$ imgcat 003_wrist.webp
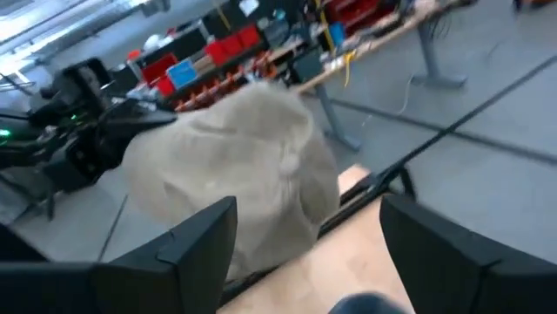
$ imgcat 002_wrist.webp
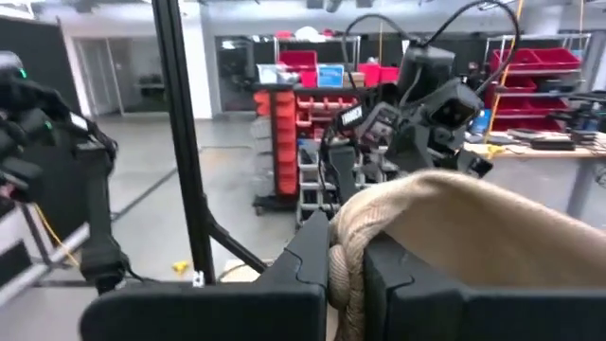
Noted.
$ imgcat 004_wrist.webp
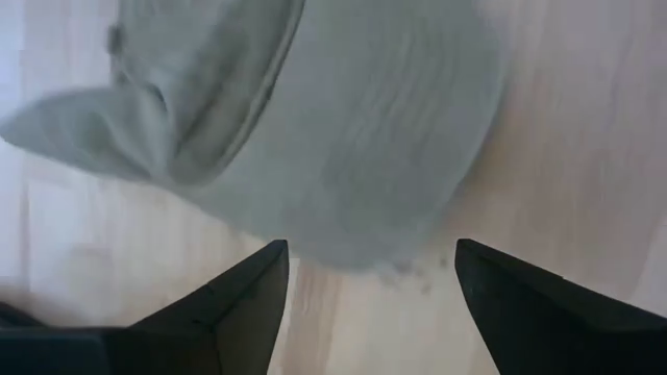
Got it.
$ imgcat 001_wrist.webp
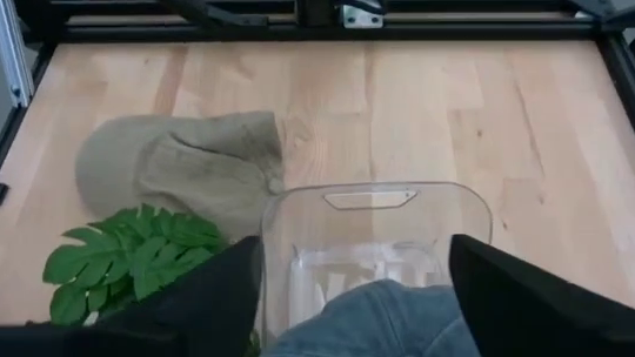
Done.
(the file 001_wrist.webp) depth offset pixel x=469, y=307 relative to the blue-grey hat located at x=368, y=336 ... -0.07 meters
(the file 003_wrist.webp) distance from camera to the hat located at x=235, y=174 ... 0.24 meters
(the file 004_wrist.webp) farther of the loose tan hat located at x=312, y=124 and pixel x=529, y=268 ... The loose tan hat located at x=312, y=124
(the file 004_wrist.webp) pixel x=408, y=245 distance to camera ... 0.16 meters
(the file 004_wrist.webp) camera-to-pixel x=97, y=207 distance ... 0.24 meters
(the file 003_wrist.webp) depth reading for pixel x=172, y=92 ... 2.12 meters
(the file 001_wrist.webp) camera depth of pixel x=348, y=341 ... 0.16 meters
